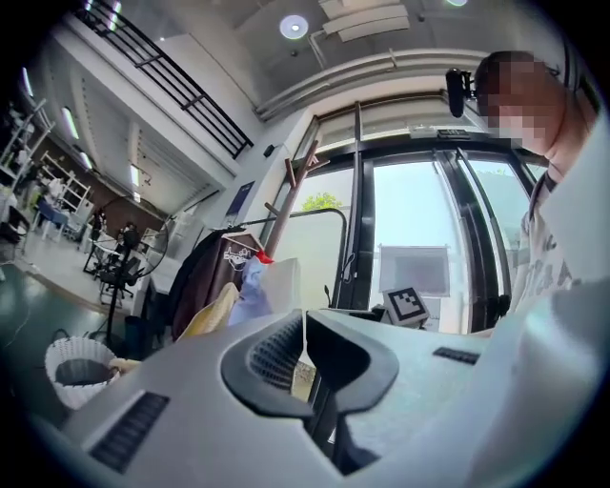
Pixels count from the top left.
1. distance camera the spot at column 311, row 114
Answer in m. Just the number.
2.419
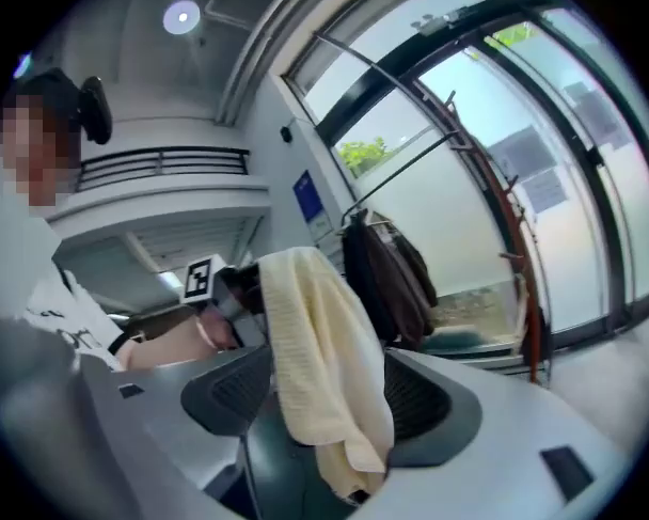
2. distance camera the spot at column 354, row 237
Answer in m. Just the number.
0.892
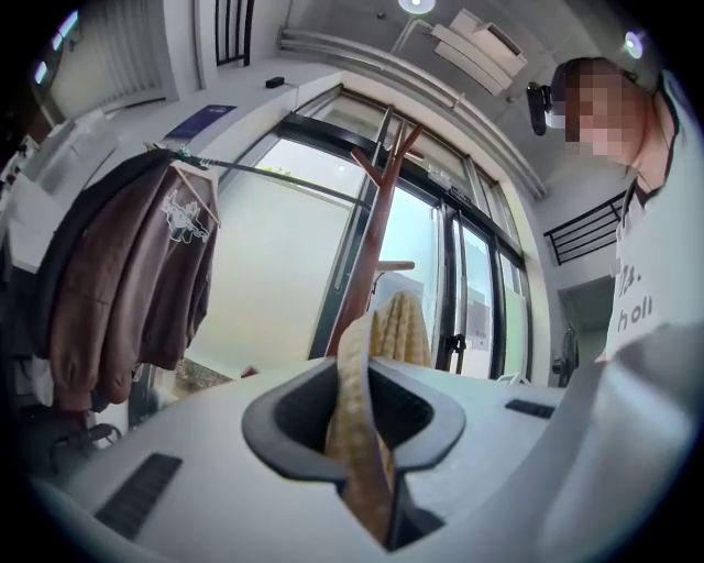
3. distance camera the spot at column 479, row 284
Answer in m. Just the number.
1.365
